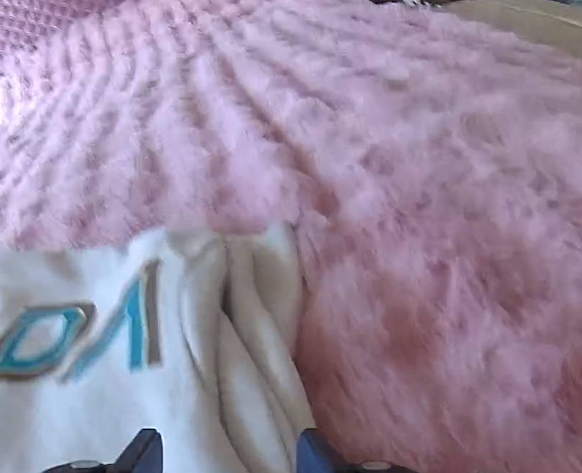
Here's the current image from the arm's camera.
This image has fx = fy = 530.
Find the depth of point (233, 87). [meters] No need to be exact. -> 0.68 m.
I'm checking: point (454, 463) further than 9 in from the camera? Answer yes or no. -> No.
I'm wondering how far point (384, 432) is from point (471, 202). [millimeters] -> 152 mm.
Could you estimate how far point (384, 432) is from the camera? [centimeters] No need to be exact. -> 19 cm.
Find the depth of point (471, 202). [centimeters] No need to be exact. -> 29 cm.
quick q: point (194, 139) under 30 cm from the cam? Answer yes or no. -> No.
